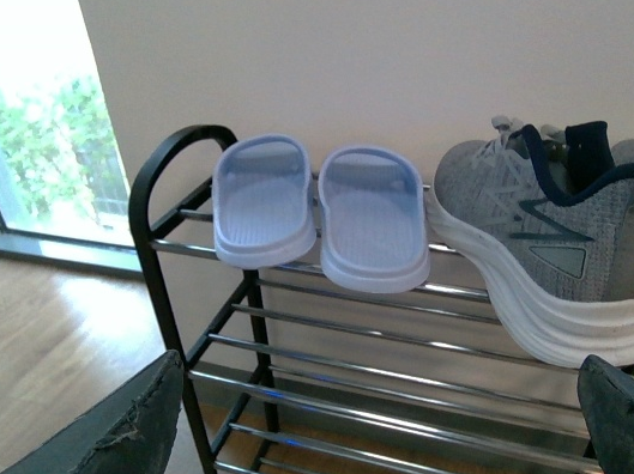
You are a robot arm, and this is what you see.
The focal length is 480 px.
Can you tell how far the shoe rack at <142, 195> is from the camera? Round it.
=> 0.44 metres
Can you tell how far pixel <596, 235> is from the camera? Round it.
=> 0.25 metres
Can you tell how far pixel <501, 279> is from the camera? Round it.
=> 0.31 metres
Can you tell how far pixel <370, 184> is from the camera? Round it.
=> 0.43 metres
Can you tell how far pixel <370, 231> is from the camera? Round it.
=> 0.39 metres
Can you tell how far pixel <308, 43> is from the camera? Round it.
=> 0.53 metres
